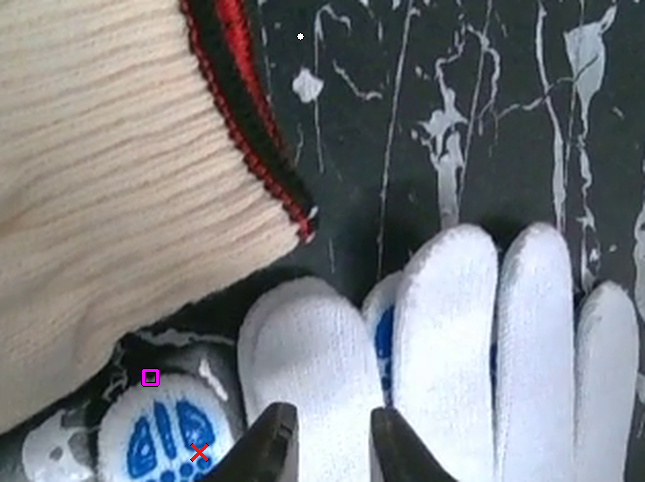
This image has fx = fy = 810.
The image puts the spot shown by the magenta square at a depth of 162 millimeters.
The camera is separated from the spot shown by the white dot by 169 millimeters.
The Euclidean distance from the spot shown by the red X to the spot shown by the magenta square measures 19 millimeters.
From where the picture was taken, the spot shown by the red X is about 163 millimeters away.
